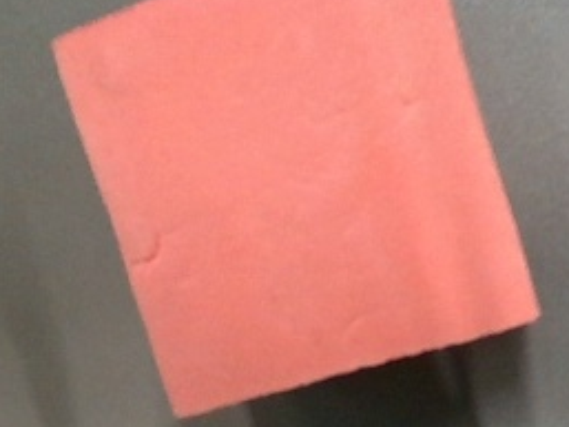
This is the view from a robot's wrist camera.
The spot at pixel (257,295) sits 129 millimeters from the camera.
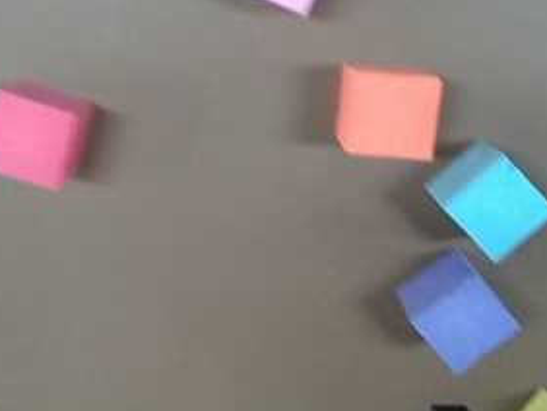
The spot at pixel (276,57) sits 577 millimeters from the camera.
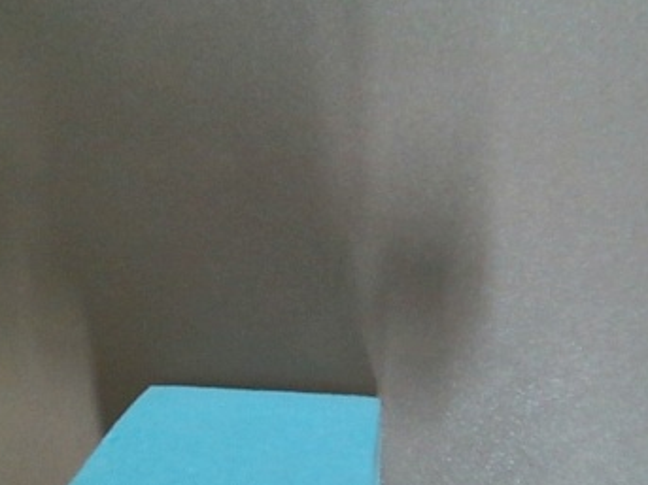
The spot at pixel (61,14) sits 173 millimeters from the camera.
